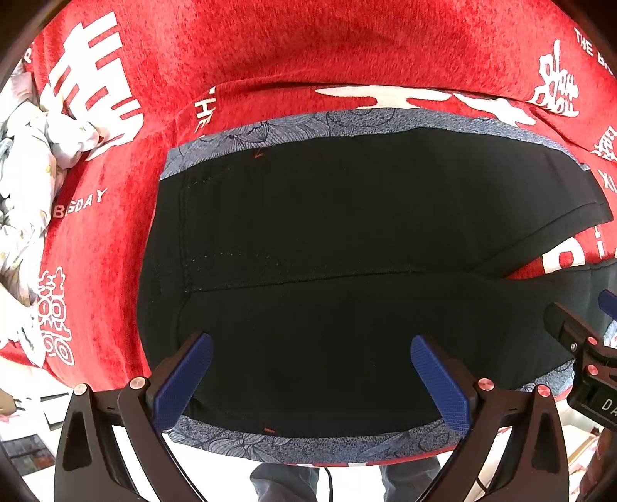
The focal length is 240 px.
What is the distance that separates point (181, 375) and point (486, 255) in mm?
233

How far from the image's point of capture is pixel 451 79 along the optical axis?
204 mm

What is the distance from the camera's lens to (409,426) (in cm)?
15.3

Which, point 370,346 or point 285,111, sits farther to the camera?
point 285,111

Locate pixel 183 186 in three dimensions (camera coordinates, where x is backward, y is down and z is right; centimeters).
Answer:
(-21.9, -8.1, -13.5)

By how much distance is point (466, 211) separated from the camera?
7.07 inches

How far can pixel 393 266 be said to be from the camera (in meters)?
0.173

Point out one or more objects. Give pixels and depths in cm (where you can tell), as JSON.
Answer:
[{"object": "crumpled white floral cloth", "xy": [27, 154]}, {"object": "red sofa cover", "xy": [308, 43]}, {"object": "grey-blue patterned cloth", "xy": [270, 127], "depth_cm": 22.6}]

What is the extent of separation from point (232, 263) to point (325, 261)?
2.95 inches

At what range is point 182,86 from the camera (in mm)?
266

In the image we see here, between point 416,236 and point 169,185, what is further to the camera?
point 169,185

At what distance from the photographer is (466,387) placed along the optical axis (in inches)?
2.41

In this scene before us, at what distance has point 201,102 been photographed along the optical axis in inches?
10.34

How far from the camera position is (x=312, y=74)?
240 millimetres

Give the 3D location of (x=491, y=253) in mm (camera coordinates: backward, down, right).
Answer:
(-170, -8, 163)

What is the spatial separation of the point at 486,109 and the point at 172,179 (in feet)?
1.408

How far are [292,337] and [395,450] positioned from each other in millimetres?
145

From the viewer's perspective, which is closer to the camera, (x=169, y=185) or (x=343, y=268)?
(x=343, y=268)
